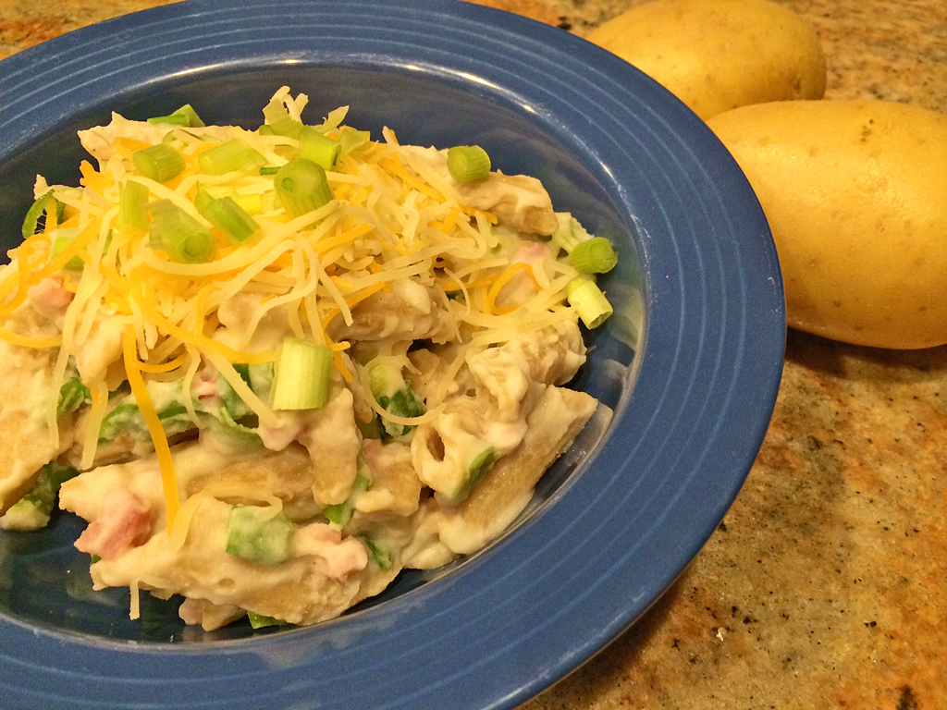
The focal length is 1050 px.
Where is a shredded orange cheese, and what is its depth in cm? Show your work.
Location: (152, 424)
Endpoints: (125, 329), (170, 530)
Apparent size = √((170 - 125)² + (530 - 329)²) = 206 px
Physical size ≈ 4.8 cm
Depth = focal length × physical size / apparent size = 1050 × 4.8 / 206 = 24.5 cm
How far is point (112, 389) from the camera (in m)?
0.255
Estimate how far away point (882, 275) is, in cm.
29.9
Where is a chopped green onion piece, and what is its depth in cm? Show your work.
Location: (393, 396)
Endpoints: (381, 357), (405, 434)
Apparent size = √((405 - 381)² + (434 - 357)²) = 81 px
Physical size ≈ 2.1 cm
Depth = focal length × physical size / apparent size = 1050 × 2.1 / 81 = 27.2 cm
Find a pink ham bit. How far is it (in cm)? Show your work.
Location: (116, 525)
Endpoints: (87, 552), (143, 502)
Apparent size = √((143 - 87)² + (552 - 502)²) = 75 px
Physical size ≈ 1.7 cm
Depth = focal length × physical size / apparent size = 1050 × 1.7 / 75 = 23.8 cm
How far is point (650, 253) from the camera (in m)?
0.274
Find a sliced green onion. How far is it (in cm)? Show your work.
Location: (301, 375)
Endpoints: (293, 408), (309, 342)
Apparent size = √((309 - 293)² + (408 - 342)²) = 68 px
Physical size ≈ 1.6 cm
Depth = focal length × physical size / apparent size = 1050 × 1.6 / 68 = 24.7 cm
